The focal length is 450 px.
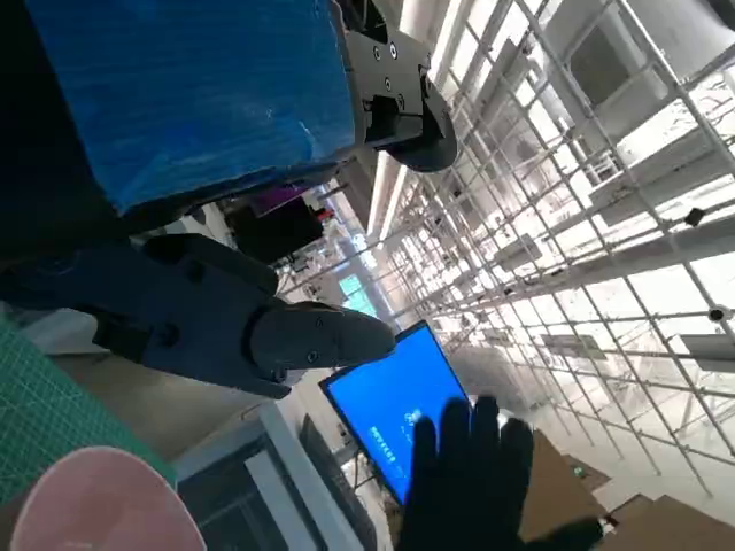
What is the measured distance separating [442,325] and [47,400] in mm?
5557

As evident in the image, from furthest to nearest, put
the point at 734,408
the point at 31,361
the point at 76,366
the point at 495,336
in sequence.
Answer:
the point at 495,336 → the point at 734,408 → the point at 76,366 → the point at 31,361

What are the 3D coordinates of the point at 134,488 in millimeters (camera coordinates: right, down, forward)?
(-167, 152, 322)

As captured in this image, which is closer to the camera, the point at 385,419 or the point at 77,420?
the point at 77,420

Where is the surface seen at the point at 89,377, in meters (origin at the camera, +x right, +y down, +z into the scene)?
(-0.907, 0.323, 1.461)

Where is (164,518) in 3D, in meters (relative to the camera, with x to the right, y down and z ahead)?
(-0.144, 0.172, 0.320)

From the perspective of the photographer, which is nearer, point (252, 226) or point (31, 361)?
point (31, 361)

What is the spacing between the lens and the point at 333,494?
1.067m

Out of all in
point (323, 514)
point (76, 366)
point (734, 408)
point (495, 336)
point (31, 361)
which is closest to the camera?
point (31, 361)

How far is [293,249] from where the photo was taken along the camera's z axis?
1746 mm

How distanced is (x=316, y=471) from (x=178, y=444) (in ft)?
3.181

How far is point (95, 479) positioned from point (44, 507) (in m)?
0.031

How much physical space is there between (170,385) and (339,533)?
1256 mm

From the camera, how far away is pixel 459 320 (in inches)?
228.39

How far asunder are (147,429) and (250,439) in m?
0.758

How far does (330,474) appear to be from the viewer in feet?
3.673

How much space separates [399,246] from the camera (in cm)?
568.7

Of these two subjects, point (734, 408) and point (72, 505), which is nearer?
point (72, 505)

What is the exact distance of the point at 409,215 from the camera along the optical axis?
5.697m

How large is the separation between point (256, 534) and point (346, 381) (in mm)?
421

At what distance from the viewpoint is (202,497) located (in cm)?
109.0

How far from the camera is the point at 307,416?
4.052 feet

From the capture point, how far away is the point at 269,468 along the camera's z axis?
3.358 ft
